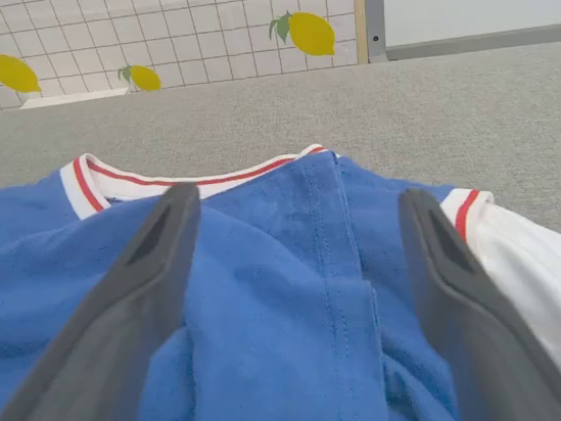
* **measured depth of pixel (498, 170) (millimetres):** 279
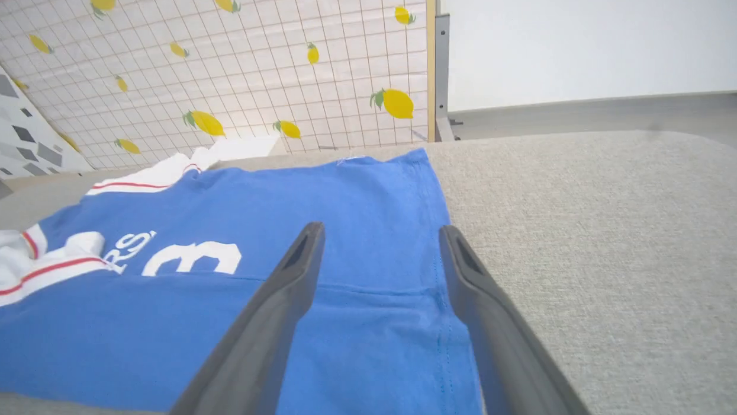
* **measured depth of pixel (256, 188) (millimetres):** 293
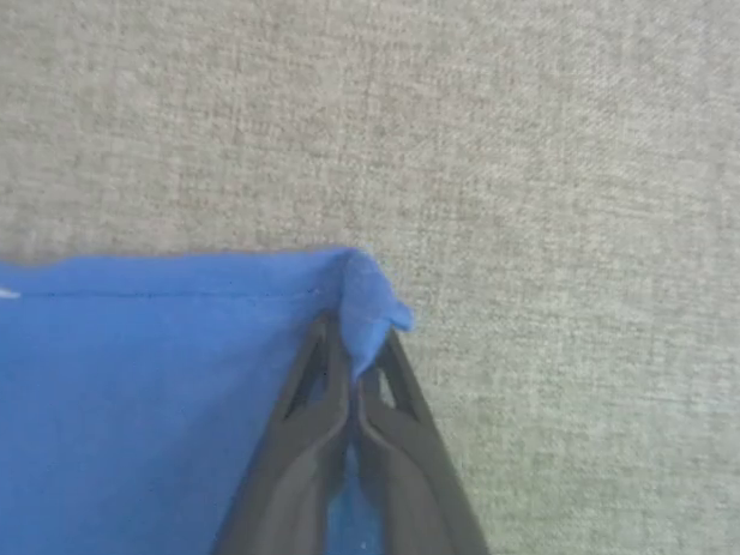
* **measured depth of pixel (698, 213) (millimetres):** 130
